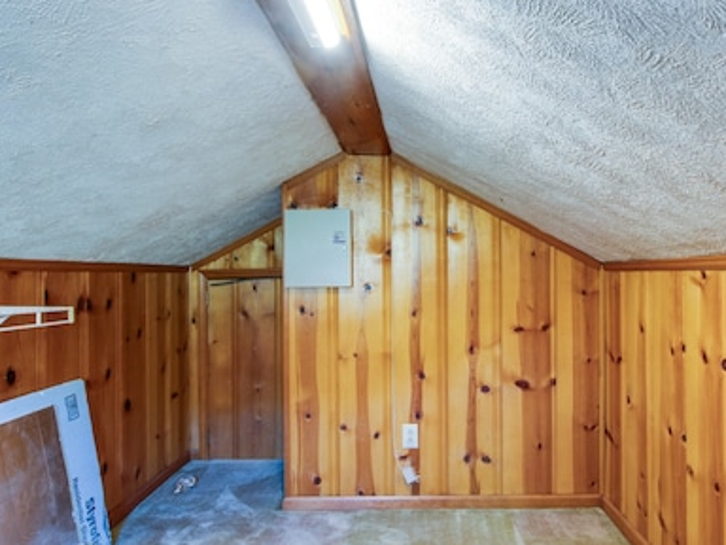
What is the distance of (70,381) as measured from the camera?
94.1 inches

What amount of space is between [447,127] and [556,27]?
937 millimetres

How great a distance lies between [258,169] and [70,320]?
96cm

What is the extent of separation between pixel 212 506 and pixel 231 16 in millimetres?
2460

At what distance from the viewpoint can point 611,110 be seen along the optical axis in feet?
3.43

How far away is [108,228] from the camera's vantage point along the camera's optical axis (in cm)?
219

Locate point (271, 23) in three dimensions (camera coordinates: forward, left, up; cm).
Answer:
(132, 22, 60)

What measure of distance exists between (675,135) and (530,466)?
214 cm

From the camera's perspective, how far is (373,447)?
277 centimetres

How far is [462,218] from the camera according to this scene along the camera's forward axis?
2.74m

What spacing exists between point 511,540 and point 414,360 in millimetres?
937

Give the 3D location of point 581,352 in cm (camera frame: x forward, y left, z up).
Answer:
(268, -114, -42)

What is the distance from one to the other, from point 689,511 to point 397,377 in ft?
4.61

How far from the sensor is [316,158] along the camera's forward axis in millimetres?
2636

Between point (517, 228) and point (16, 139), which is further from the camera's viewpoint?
point (517, 228)

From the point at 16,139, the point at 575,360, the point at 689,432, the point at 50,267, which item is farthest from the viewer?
the point at 575,360

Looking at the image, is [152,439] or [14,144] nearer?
[14,144]

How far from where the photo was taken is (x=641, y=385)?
7.31ft

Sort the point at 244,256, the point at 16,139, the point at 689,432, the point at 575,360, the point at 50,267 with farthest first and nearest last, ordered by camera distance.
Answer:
the point at 244,256
the point at 575,360
the point at 50,267
the point at 689,432
the point at 16,139

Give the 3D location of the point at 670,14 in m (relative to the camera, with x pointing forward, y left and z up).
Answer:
(0.69, -0.42, 0.35)

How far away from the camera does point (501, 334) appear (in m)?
2.73

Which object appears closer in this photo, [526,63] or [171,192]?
[526,63]

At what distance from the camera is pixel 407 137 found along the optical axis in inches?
88.1
